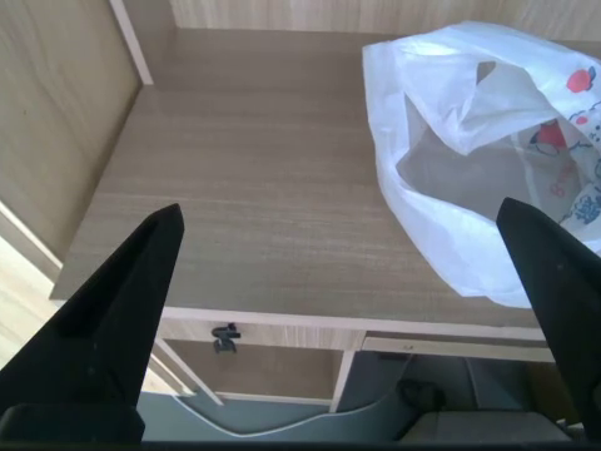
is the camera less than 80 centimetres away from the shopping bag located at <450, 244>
yes

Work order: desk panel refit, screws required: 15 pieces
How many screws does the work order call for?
The work order calls for 15 screws.

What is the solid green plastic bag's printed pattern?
The bag is white, with red and blue prints.

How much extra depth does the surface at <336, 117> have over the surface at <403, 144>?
19.4 centimetres

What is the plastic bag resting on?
A wooden desk surface

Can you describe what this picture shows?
A view between two black gripper fingers shows a wood-grain desk with an open, printed plastic bag on its right side, and a lower compartment and a cable below.

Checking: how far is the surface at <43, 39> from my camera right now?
37.2 centimetres

